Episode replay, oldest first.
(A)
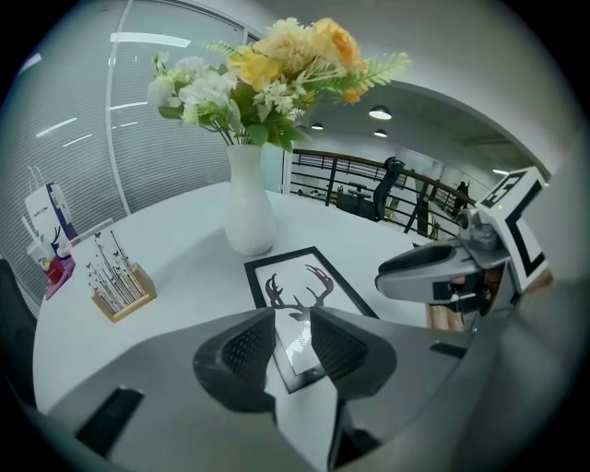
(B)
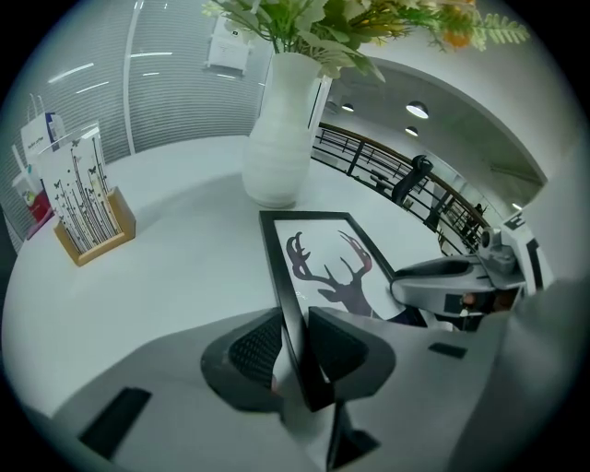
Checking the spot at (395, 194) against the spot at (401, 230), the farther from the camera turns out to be the spot at (395, 194).
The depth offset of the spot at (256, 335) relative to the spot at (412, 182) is -1.018 meters.
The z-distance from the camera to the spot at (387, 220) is 0.285 meters.
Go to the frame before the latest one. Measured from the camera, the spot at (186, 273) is 0.221 meters away.
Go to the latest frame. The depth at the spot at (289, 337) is 0.108 meters.
